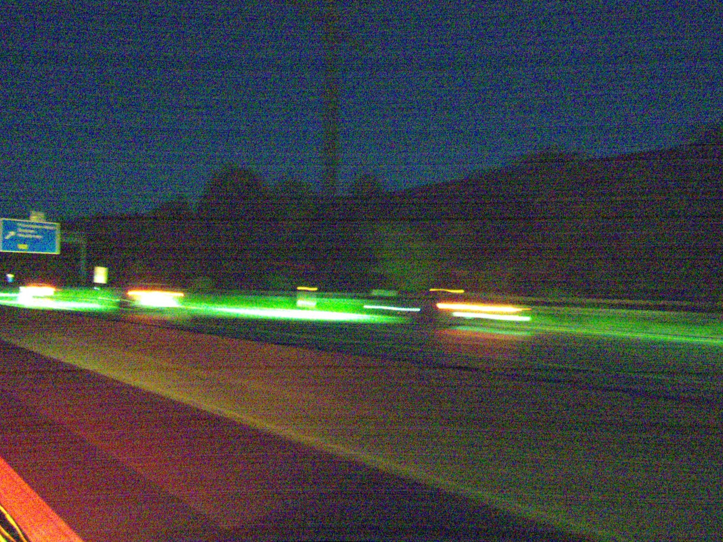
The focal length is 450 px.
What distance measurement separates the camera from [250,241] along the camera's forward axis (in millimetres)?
42239

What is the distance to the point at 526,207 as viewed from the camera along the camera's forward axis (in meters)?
28.2

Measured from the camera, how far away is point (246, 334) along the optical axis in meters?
13.0

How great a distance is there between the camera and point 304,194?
4413 centimetres

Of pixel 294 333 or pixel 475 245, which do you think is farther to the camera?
pixel 475 245

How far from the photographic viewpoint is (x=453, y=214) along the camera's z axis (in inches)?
1276

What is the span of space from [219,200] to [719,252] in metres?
44.0

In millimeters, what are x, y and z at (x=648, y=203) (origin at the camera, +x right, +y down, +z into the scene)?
(14148, -3228, 23164)

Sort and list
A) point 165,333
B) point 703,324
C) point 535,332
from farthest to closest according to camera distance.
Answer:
point 703,324 → point 535,332 → point 165,333

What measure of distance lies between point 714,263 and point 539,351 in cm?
1621

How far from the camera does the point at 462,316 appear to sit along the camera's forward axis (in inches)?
658

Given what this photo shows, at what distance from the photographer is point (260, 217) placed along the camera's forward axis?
49.1 m

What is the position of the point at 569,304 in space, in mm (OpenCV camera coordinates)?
(9402, 1482, 21113)

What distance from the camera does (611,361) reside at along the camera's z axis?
8988 millimetres

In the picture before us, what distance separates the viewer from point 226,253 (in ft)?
154

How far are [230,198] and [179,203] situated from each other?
61.0ft

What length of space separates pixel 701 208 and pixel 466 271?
443 inches

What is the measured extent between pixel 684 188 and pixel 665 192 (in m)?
1.06

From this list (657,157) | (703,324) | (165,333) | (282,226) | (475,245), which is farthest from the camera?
(282,226)

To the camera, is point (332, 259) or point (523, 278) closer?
point (523, 278)

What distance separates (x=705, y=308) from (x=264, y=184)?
45177mm

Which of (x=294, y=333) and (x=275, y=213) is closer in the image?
(x=294, y=333)

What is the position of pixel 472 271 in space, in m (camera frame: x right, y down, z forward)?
(6.59, 0.01, 27.33)
